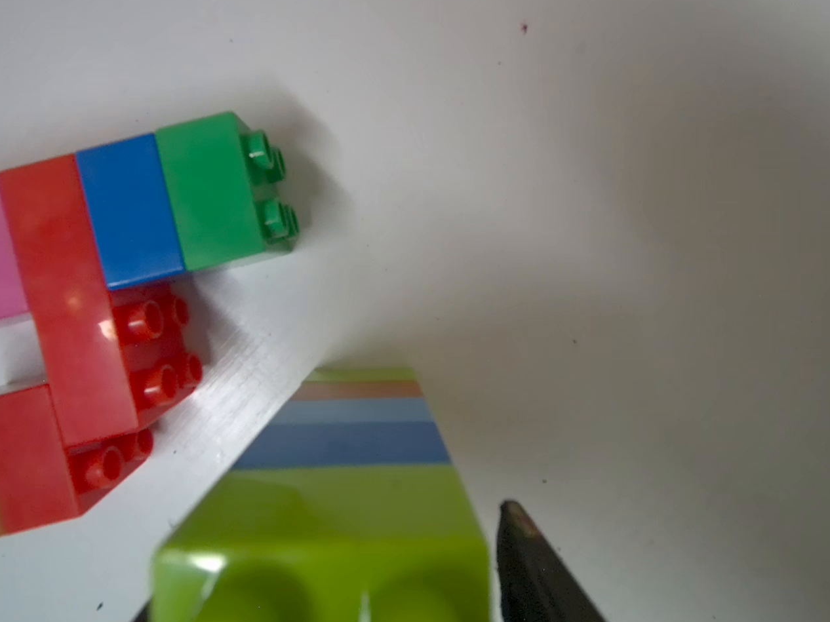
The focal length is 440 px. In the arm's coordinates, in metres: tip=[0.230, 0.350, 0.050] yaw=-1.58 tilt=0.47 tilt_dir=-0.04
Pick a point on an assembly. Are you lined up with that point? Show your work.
Assembly: at (72, 305)
Going straight down, the gripper lands at: (367, 461)
Error right in the image ≈ -0.072 m
Error up in the image ≈ 0.044 m
Image right, in the arm's axes = (cos(yaw), sin(yaw)) = (cos(-1.58), sin(-1.58)) = (-0.009, -1.000)
Image up, in the arm's axes = (-sin(yaw), cos(yaw)) = (1.000, -0.009)
Move = error right × image right + error up × image up = -0.072 × (-0.009, -1.000) + 0.044 × (1.000, -0.009) = (0.045, 0.072) m
Goal = tip + move = (0.230, 0.350) + (0.045, 0.072) = (0.275, 0.422) m
Distance to move = √(0.045² + 0.072²) = 0.085 m
Lined up (within 0.02 m)? 0.085 ≥ 0.02, so no
